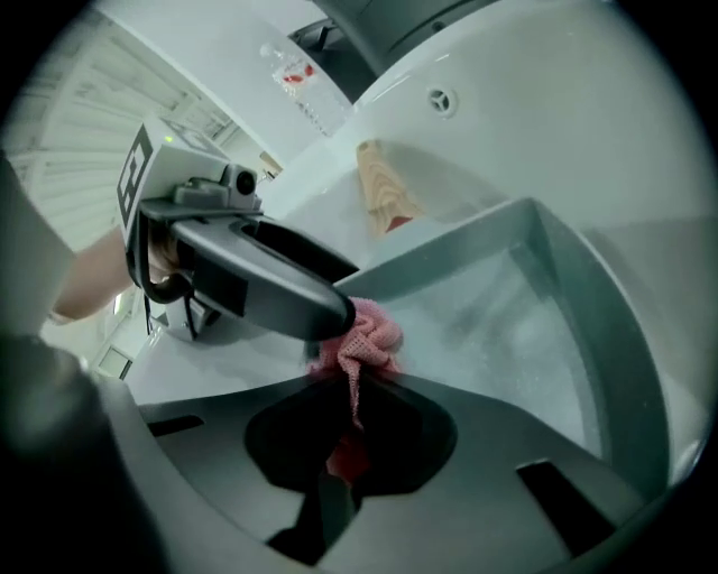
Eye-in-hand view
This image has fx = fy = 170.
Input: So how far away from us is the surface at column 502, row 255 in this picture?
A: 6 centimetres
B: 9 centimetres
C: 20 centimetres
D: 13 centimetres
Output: B
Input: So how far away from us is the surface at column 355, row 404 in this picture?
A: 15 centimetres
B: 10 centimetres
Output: B
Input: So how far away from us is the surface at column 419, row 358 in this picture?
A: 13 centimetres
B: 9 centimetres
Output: B
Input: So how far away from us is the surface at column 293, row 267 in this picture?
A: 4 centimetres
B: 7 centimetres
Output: B
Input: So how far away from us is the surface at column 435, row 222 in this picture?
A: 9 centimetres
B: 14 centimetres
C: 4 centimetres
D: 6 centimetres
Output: A
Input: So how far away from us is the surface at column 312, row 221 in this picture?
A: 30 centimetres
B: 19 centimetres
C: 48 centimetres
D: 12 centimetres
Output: B
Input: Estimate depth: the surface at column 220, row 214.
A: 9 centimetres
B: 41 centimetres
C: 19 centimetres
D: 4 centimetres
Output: A
